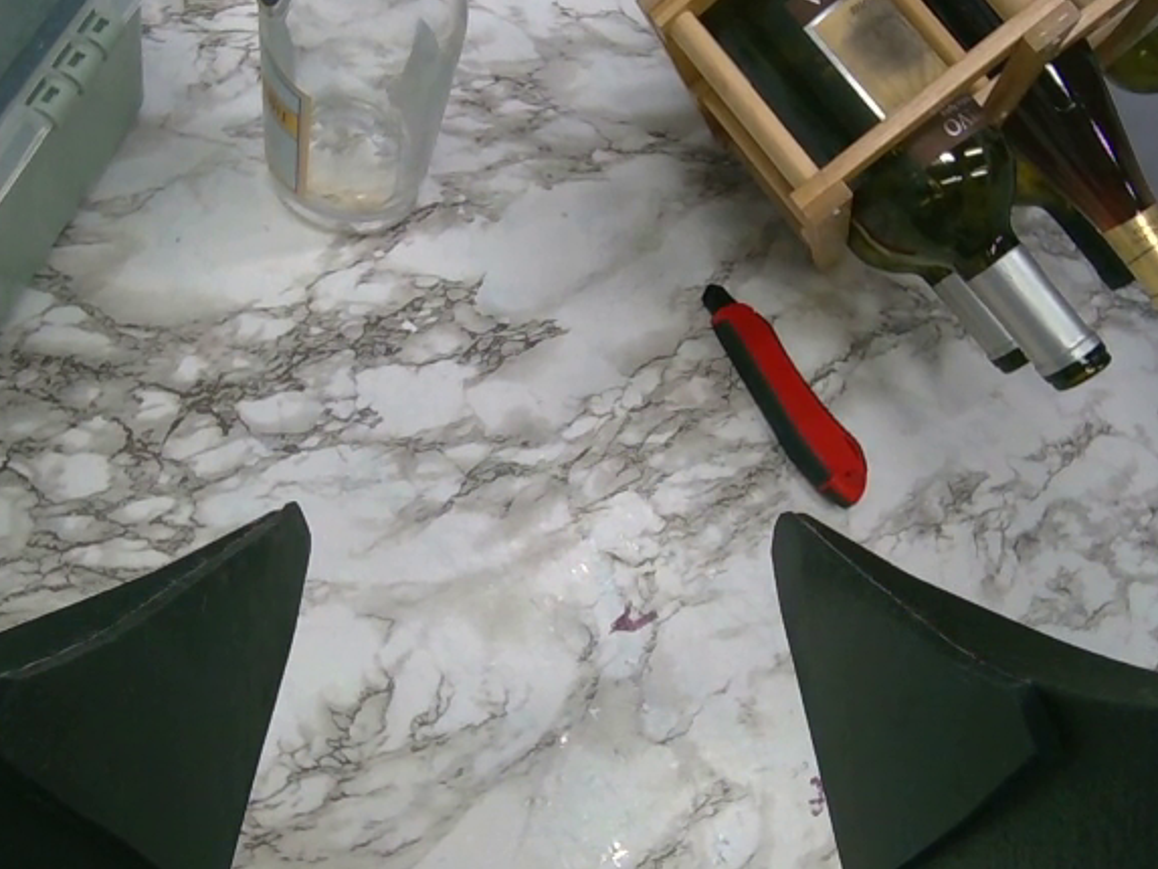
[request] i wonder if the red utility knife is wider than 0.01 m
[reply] yes
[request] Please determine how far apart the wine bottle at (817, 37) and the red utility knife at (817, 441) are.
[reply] about 0.221 m
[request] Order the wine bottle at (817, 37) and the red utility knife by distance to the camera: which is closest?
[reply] the wine bottle
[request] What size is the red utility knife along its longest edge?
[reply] about 0.158 m
